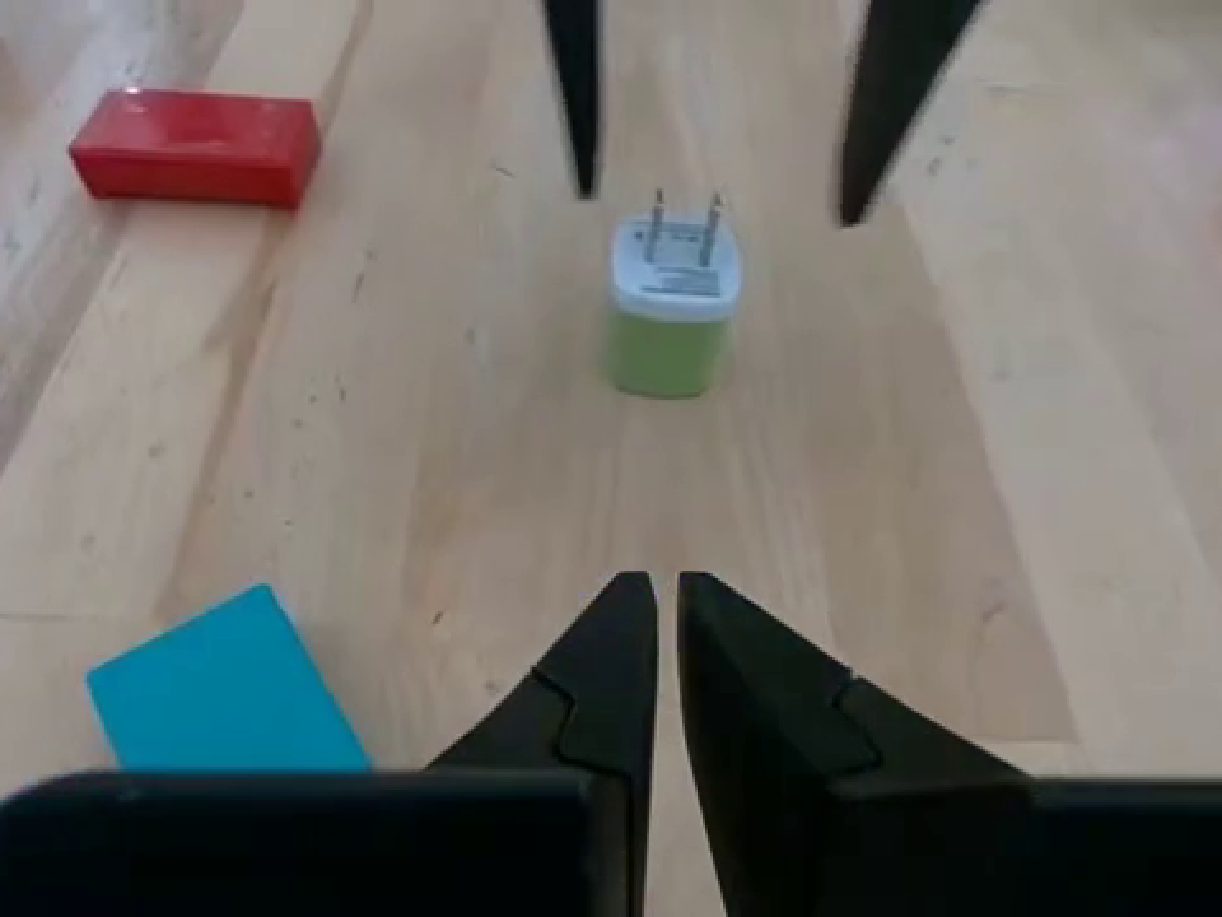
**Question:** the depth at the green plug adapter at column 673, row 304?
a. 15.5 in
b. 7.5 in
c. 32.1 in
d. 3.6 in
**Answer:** b

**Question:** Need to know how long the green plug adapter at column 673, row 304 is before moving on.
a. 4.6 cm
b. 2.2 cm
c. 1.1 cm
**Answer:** a

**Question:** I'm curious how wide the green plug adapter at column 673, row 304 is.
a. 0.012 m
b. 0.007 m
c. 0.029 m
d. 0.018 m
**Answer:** c

